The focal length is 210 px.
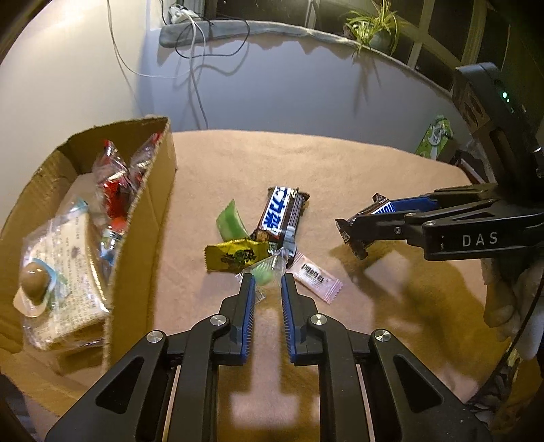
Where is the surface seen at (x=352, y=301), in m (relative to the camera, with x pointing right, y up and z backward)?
(0.068, -0.060, -0.152)

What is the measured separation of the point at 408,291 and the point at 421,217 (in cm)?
10.5

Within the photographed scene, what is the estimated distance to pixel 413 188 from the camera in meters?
0.263

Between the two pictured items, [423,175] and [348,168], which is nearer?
[348,168]

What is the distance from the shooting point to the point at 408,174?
28.6cm

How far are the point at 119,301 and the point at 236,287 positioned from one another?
0.282 feet

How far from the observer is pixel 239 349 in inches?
2.68

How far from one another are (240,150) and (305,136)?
11.0 centimetres

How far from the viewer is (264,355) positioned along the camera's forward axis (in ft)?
0.394

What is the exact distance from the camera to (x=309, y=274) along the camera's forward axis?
160mm

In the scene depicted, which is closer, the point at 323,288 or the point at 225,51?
the point at 323,288

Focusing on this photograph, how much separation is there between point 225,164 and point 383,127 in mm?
779

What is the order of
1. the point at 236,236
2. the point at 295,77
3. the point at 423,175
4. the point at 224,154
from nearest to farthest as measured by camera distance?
1. the point at 236,236
2. the point at 224,154
3. the point at 423,175
4. the point at 295,77

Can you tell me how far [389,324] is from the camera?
0.141 meters

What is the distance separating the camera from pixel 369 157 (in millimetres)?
293

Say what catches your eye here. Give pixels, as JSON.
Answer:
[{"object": "grey stone ledge", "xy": [272, 29]}, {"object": "leafy green potted plant", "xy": [372, 25]}, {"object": "pale wall", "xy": [68, 68]}]

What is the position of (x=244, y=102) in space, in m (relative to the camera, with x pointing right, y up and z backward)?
(-0.078, 0.400, -0.588)

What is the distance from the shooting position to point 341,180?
0.801ft
